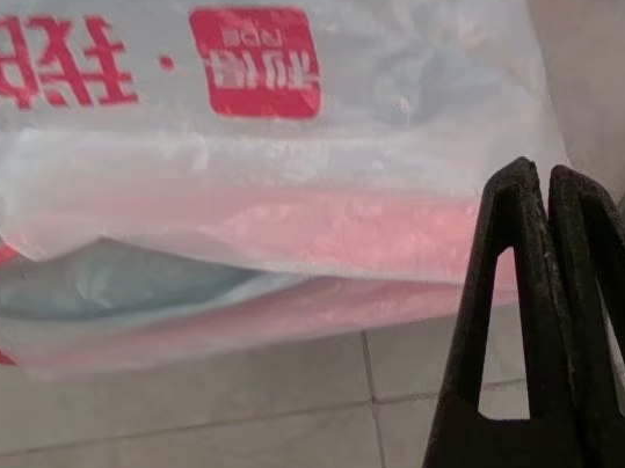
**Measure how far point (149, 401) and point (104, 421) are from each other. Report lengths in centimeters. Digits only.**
3.6

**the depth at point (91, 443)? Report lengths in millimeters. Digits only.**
574

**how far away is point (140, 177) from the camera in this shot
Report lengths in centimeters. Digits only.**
21.1

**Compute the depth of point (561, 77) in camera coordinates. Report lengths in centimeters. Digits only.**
46.9

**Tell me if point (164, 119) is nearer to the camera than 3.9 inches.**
Nope.

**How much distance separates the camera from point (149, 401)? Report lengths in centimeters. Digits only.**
56.0

